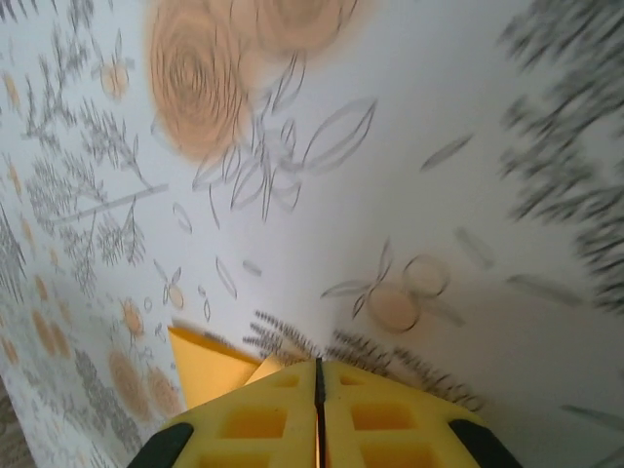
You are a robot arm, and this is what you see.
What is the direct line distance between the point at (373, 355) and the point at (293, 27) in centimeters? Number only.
7.2

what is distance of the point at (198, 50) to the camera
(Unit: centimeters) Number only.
9.5

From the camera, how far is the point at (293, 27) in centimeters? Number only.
7.6

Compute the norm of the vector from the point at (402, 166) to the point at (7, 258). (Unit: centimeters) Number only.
35.5

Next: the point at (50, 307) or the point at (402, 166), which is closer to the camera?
point at (402, 166)

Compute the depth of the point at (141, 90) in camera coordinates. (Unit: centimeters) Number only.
11.6

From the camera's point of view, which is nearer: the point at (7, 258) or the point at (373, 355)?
point at (373, 355)

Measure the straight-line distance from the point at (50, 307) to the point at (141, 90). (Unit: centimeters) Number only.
21.6

